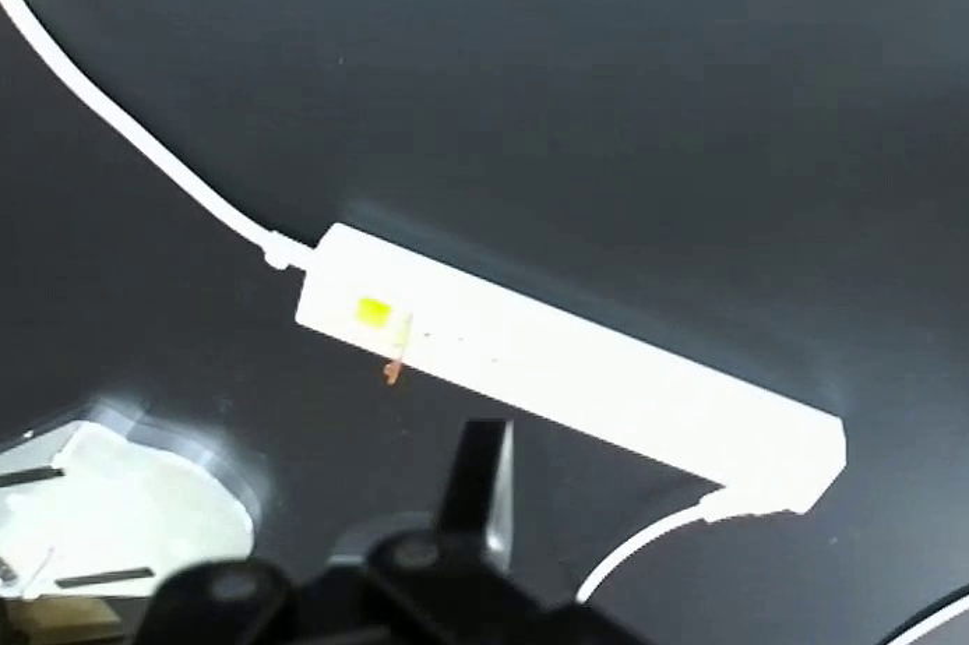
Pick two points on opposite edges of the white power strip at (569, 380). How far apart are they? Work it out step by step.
True span ≈ 32.6 cm
Edge pixels: (307, 278), (831, 482)
Span in pixels = sqrt((831 - 307)^2 + (482 - 278)^2) = 562 px
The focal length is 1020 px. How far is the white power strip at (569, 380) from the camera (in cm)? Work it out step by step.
Distance = focal length * true span / span in pixels = 1020 * 32.6 / 562 = 59.2 cm
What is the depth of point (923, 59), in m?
0.480
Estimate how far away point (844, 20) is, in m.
0.474
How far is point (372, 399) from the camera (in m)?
0.664
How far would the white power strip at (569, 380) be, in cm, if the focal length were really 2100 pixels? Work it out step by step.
Distance = focal length * true span / span in pixels = 2100 * 32.6 / 562 = 121.8 cm
